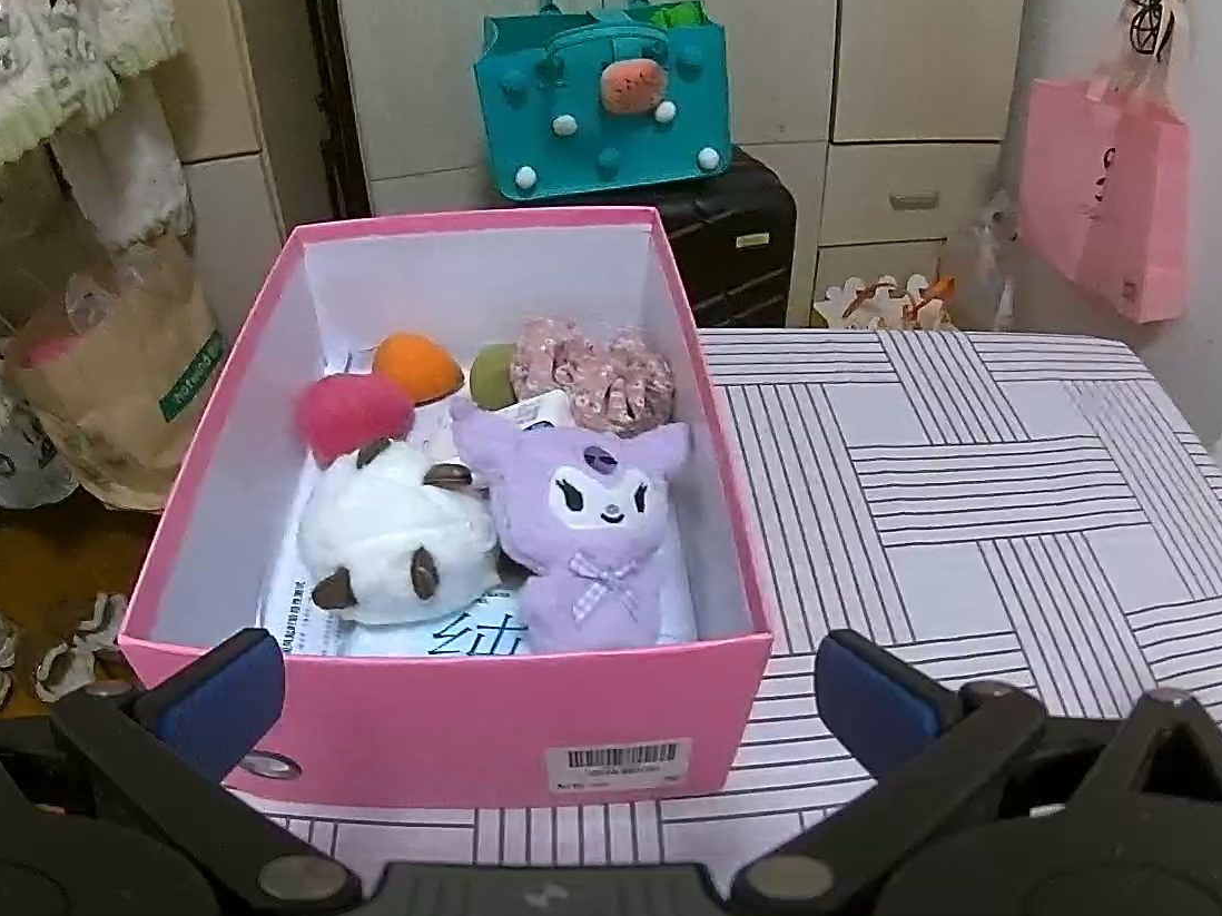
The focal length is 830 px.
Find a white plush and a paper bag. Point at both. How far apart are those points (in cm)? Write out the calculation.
White plush: pixel (397, 542), depth ~ 31.7 cm
Paper bag: pixel (119, 392), depth ~ 102.3 cm
Difference in the image plane ~ 52.3 cm
Depth difference = 102.3 - 31.7 = 70.6 cm
Distance = sqrt(difference in the image plane**2 + depth difference**2) = sqrt(52.3**2 + 70.6**2) = 87.9 cm
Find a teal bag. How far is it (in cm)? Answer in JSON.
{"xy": [595, 100], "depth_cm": 91.3}
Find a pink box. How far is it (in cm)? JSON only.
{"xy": [373, 732], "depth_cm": 25.5}
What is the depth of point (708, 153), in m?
0.97
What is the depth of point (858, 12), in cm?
103.7
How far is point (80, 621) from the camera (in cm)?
113.8
